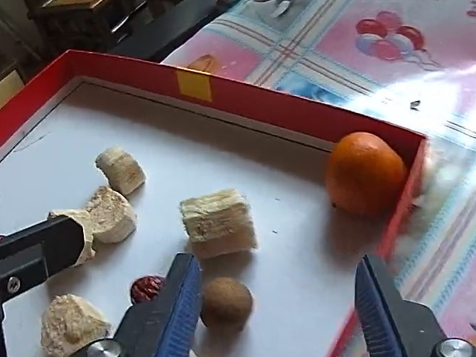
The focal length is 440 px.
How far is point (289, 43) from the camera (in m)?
0.29
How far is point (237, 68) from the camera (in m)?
0.28
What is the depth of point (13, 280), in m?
0.11
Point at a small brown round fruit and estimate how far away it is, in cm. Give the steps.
Position in the image: (226, 301)
Endpoints: (226, 277), (226, 325)
Apparent size = 325 - 277 = 48 px
Physical size ≈ 1.8 cm
Distance from the camera = focal length · physical size / apparent size = 440 · 1.8 / 48 = 16.5 cm
